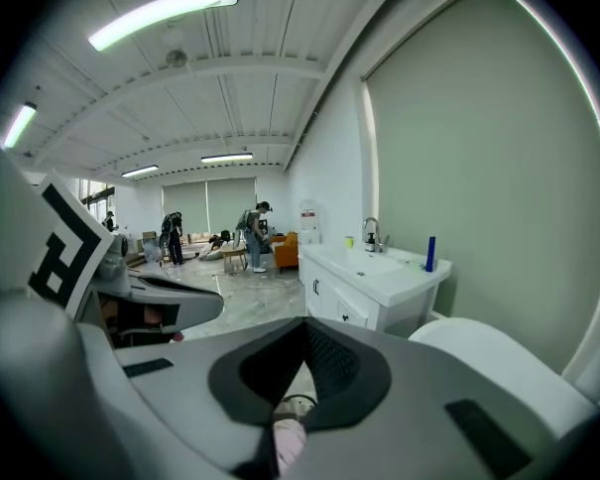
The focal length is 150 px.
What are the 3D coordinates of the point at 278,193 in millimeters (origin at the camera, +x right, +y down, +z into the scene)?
(-722, -1525, 4807)

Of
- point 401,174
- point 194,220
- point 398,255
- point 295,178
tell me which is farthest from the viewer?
point 194,220

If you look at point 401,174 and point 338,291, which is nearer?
point 338,291

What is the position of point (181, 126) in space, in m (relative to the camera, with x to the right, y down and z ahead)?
(-2.234, -2.158, 2.003)

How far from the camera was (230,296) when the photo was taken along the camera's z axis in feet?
6.656

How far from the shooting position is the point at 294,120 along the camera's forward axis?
2.403m

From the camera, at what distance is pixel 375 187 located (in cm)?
123.8

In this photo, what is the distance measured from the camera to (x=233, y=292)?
2.143 m

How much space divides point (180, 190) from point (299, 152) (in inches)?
157.83

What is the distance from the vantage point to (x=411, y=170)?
876mm

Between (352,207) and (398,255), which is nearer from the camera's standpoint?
(398,255)

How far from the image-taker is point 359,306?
585mm

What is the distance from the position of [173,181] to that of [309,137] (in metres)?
4.610

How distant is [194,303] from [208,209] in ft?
17.394

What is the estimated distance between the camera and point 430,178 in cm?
73.7

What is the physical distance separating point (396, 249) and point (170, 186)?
6.084m

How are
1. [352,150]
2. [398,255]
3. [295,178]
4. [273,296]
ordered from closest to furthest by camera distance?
[398,255], [352,150], [273,296], [295,178]

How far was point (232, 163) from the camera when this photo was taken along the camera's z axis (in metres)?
4.142

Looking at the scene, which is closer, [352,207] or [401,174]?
[401,174]

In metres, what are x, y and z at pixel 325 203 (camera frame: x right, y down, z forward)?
(0.355, -0.501, 2.020)

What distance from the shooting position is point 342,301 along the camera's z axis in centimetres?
71.2

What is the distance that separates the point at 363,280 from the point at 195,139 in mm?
4022

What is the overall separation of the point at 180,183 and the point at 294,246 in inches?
176.52
